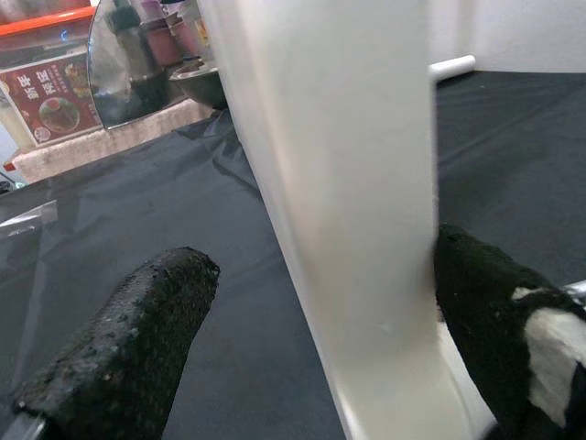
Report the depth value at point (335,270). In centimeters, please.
It's roughly 8.7cm from the lens.
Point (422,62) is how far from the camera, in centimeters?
About 7.1cm.
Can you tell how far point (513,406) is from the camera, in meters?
Roughly 0.067m from the viewpoint.
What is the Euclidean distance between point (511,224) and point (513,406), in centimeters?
Best guess: 20.6cm.
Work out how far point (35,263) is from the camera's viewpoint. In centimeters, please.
Its depth is about 36.3cm.
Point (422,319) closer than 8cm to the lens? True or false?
False
